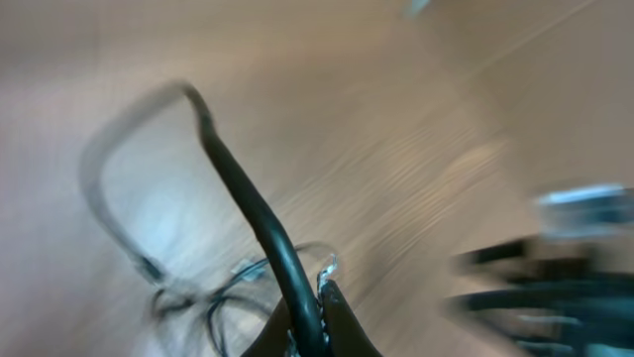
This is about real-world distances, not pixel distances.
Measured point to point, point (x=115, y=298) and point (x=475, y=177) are 61.2 centimeters apart.
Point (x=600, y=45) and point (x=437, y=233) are 48.7 centimeters apart.
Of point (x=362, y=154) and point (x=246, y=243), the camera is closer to point (x=246, y=243).
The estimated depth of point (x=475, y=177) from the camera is 63.0 centimeters.
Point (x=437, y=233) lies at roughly 54.8 centimeters from the camera.
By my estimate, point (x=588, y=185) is 69.9 centimeters from the camera.
